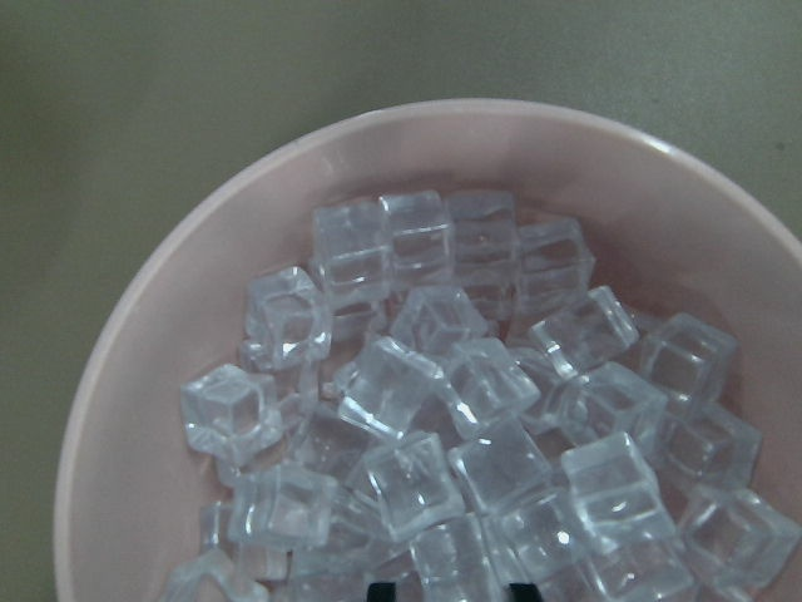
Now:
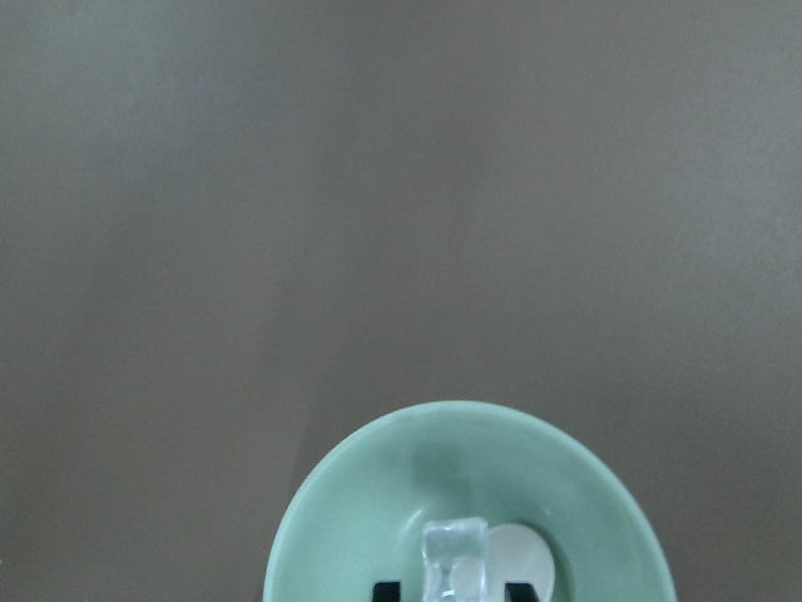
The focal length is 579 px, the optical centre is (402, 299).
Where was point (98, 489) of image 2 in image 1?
out of view
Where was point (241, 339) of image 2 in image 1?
out of view
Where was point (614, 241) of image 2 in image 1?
out of view
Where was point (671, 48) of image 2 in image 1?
out of view
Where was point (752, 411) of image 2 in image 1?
out of view
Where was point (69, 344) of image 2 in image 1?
out of view
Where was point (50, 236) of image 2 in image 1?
out of view
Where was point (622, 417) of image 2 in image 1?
out of view
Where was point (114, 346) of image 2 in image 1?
out of view
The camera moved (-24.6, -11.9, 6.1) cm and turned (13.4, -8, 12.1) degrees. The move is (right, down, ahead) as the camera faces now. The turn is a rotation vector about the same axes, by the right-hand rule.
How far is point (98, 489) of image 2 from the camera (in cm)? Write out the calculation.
In image 1: out of view, so can't triangulate
Depth by eye ≈ 29.0 cm
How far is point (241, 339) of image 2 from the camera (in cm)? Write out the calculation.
In image 1: out of view, so can't triangulate
Depth by eye ≈ 29.8 cm
